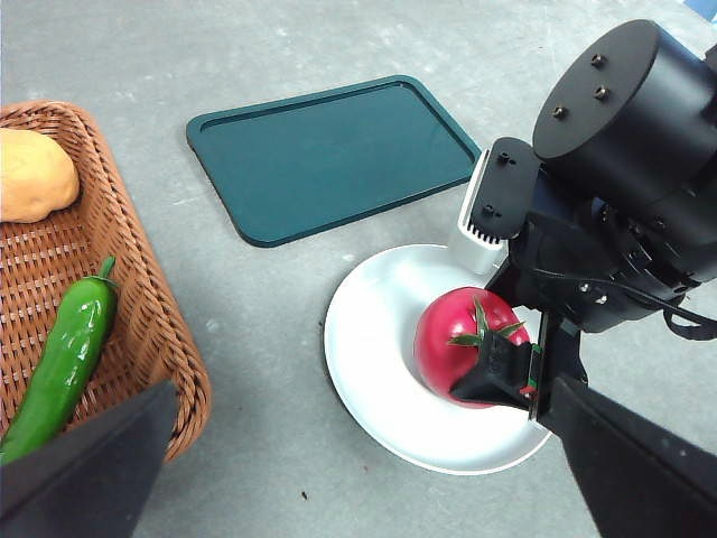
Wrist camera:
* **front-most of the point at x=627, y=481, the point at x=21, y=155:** point at x=627, y=481
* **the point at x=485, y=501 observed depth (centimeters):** 34.1
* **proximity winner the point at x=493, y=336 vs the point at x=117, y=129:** point at x=493, y=336
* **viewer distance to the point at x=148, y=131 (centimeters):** 47.1
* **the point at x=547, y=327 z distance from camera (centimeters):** 29.0
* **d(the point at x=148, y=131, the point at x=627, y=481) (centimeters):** 48.2
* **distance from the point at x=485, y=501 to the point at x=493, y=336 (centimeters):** 12.3
